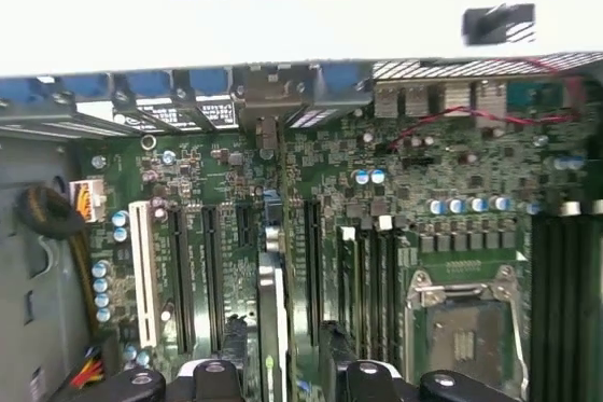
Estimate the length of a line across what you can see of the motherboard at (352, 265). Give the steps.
Physical span ≈ 27.5 cm
Endpoints: (97, 316), (531, 231)
Span in pixels = √((531 − 97)² + (316 − 231)²) = 442 px
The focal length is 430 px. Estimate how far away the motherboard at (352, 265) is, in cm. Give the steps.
Depth = focal length × physical span / span in pixels = 430 × 27.5 / 442 = 26.8 cm
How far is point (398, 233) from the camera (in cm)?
25.4
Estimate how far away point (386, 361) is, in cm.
26.8
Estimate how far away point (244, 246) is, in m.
0.260
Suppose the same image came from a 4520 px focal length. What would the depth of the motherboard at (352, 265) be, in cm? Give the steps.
Depth = focal length × physical span / span in pixels = 4520 × 27.5 / 442 = 281.2 cm
